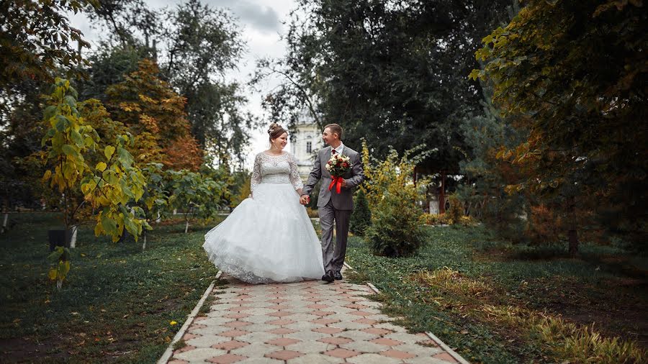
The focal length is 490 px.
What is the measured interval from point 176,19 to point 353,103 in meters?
10.1

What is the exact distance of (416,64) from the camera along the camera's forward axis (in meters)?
22.8

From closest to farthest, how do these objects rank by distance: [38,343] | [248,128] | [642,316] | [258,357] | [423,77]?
[258,357] → [38,343] → [642,316] → [423,77] → [248,128]

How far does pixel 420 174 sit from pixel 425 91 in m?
6.08

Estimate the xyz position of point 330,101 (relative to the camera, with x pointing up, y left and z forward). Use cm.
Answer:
(411, -31, 2528)

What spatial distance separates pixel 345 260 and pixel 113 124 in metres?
5.06

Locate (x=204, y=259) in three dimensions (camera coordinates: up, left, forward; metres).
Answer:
(-1.59, 2.46, 10.12)

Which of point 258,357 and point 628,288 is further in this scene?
point 628,288

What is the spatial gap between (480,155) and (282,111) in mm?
19849

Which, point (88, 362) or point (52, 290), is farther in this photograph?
point (52, 290)

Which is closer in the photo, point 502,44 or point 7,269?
point 502,44

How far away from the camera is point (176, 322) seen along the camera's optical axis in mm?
4992

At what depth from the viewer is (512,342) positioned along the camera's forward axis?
14.9ft

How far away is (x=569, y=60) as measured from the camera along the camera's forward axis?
4.89 m

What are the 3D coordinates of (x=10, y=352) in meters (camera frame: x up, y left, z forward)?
(-1.51, 2.78, 4.38)

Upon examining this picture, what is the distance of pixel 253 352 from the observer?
12.8 ft

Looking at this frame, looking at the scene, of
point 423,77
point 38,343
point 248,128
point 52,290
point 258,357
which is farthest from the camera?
point 248,128

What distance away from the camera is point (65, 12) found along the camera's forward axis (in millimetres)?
7152

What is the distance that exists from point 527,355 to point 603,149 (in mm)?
2388

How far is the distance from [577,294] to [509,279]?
106 centimetres

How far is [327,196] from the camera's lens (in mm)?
7395

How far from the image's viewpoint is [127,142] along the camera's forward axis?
6305mm

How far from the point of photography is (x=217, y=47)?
83.7 ft
